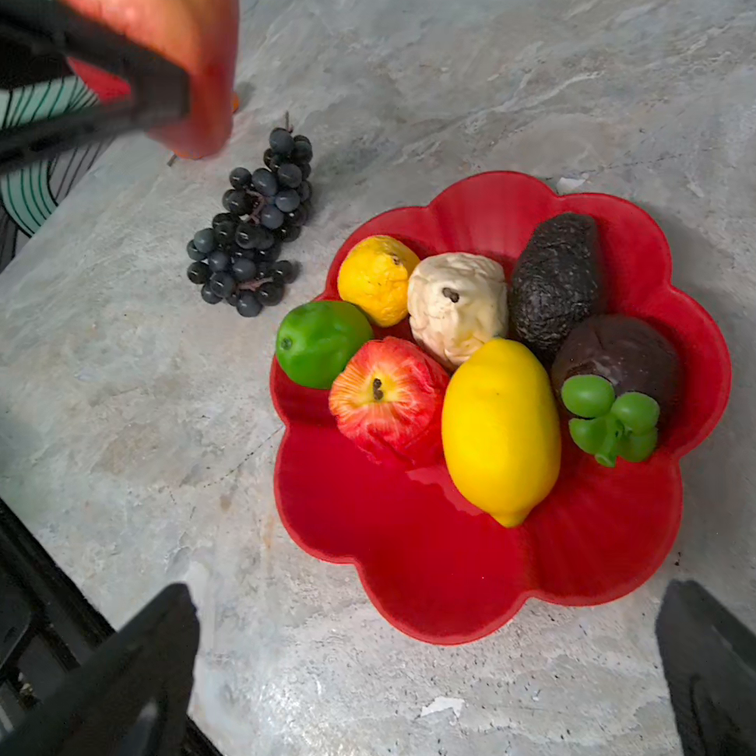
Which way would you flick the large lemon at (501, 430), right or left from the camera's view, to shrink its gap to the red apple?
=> Left
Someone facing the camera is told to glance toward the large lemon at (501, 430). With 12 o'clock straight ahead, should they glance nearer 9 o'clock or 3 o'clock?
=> 9 o'clock
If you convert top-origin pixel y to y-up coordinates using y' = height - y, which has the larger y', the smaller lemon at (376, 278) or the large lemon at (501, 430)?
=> The smaller lemon
